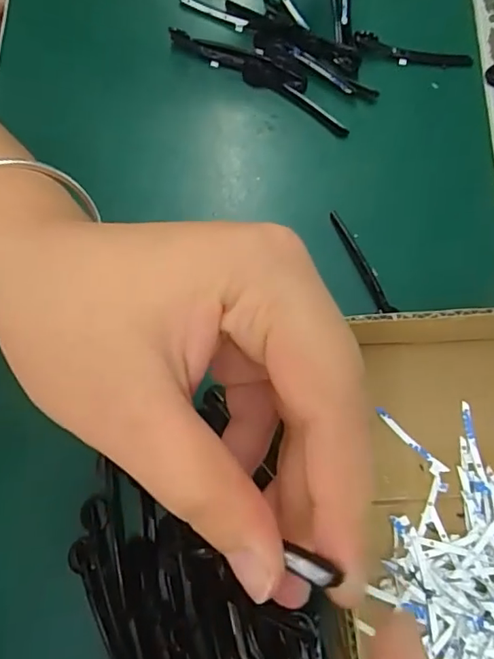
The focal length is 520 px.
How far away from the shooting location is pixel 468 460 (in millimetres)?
253

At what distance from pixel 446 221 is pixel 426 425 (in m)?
0.132

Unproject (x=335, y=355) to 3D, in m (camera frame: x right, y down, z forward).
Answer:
(0.020, 0.005, 0.115)

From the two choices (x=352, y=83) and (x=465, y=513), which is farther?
(x=352, y=83)

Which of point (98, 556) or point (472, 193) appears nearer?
point (98, 556)

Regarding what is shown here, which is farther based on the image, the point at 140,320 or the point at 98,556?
the point at 98,556

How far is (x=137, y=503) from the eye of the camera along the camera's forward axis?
259 mm

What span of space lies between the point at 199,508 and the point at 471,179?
0.277 metres

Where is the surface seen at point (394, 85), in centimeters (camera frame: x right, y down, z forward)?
(9.1, -15.0, 30.7)

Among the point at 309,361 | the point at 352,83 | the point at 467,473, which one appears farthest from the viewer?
the point at 352,83

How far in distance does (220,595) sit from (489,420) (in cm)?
15.2

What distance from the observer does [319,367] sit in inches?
4.46

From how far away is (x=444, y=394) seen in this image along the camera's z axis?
26.2 cm

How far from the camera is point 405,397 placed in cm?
26.1

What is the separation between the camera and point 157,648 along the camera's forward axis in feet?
0.787

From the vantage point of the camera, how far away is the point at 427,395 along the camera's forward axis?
262mm

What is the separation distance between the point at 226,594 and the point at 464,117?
0.292 metres

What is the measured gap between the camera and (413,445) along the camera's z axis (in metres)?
0.257

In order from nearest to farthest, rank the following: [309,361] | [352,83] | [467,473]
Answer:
1. [309,361]
2. [467,473]
3. [352,83]

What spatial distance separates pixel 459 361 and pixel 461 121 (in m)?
0.151

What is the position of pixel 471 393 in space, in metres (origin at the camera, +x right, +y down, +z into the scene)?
(0.114, 0.031, 0.261)

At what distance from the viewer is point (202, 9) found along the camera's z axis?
1.049ft
